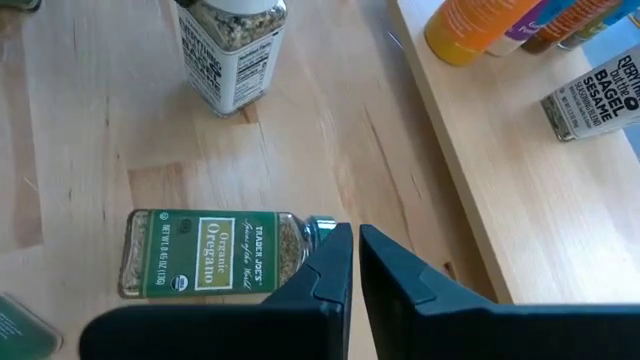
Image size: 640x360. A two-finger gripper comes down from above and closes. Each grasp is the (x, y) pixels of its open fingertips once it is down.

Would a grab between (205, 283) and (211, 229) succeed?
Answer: No

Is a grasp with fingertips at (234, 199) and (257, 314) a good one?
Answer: Yes

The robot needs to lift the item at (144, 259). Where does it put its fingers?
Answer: [[235, 313], [239, 202]]

